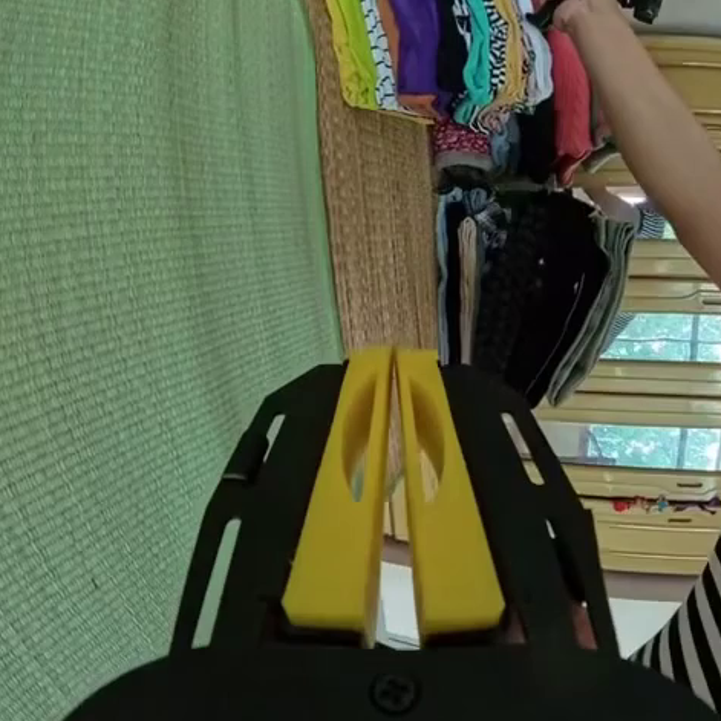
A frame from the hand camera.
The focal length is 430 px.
(1) More than 10 centimeters between the camera and the surface at [212, 216]?
(a) Yes
(b) No
Solution: a
(2) what is distance of the surface at [649, 591] to the camera
(a) 56.2 centimeters
(b) 123.1 centimeters
Solution: b
(3) Estimate the distance between the camera and the surface at [720, 323].
(a) 136.7 centimeters
(b) 94.1 centimeters
(c) 198.6 centimeters
Solution: b
(4) How far does the surface at [665, 561] sit from the surface at [446, 588]?
(a) 268.3 centimeters
(b) 170.4 centimeters
(c) 108.3 centimeters
Solution: b
(5) Give the depth of the surface at [446, 588] relative to the camera.
(a) 22.5 centimeters
(b) 42.6 centimeters
(c) 11.9 centimeters
(d) 6.3 centimeters
Solution: d
(6) How much deeper does the surface at [636, 380] sit in the image than the surface at [314, 74]?
(a) 70.2 centimeters
(b) 148.2 centimeters
(c) 312.9 centimeters
Solution: a
(7) What is the depth value of the surface at [665, 561]?
(a) 120.3 centimeters
(b) 185.2 centimeters
(c) 78.2 centimeters
Solution: a
